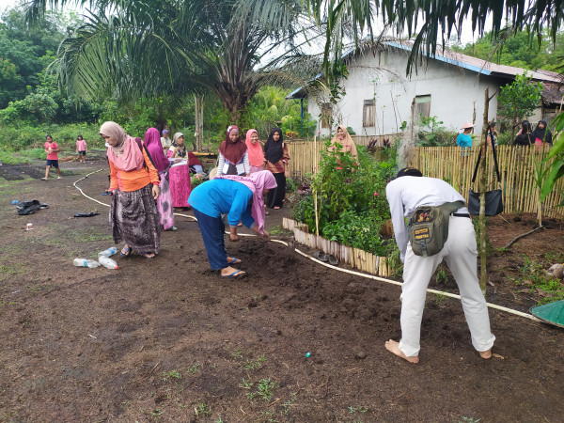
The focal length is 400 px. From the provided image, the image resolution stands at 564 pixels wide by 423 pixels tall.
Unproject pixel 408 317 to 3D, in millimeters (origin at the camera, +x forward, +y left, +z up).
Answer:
(2678, -839, -702)

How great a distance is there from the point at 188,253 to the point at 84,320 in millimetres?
2027

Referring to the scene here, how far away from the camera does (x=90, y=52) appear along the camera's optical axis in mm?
8117

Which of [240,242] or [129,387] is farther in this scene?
[240,242]

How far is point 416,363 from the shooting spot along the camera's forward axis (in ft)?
9.12

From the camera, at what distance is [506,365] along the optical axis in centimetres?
274

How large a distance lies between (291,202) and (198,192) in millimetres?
3448

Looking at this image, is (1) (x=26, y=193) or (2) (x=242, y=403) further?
(1) (x=26, y=193)

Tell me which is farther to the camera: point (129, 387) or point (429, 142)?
point (429, 142)

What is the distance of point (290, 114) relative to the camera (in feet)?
68.7

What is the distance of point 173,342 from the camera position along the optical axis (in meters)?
3.10

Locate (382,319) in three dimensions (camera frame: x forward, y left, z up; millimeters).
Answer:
(3400, -844, -907)

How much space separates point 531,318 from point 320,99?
313 inches

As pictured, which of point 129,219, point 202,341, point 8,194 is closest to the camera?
point 202,341

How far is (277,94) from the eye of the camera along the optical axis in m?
22.9

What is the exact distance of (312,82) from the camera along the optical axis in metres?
9.71

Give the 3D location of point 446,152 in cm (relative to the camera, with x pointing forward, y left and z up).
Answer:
(704, -288, 103)

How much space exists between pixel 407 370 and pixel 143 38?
29.0 ft

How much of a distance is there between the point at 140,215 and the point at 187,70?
6361 mm

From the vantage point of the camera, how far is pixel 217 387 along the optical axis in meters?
2.54

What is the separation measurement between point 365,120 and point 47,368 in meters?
15.4

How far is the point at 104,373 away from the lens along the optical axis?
8.87 feet

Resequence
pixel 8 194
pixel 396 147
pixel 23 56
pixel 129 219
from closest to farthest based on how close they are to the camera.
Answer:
pixel 129 219 < pixel 8 194 < pixel 396 147 < pixel 23 56
